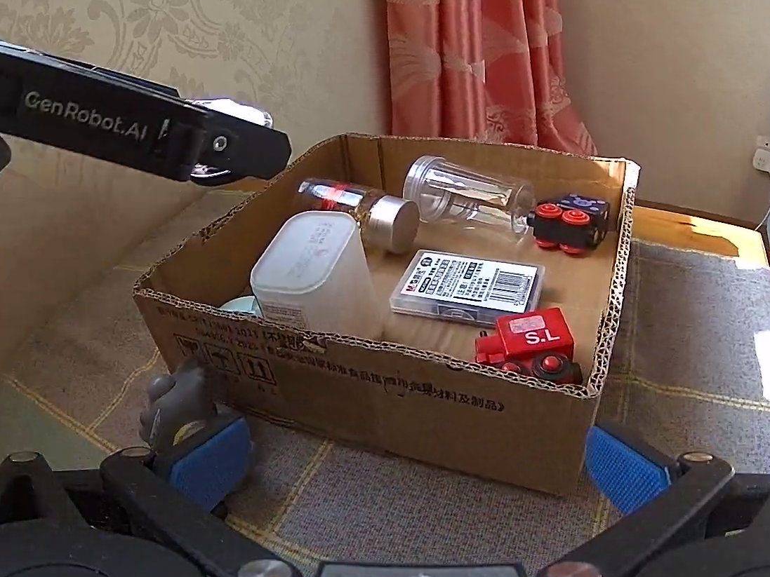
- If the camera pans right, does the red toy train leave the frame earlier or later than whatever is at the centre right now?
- Later.
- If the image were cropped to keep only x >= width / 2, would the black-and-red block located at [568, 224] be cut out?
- No.
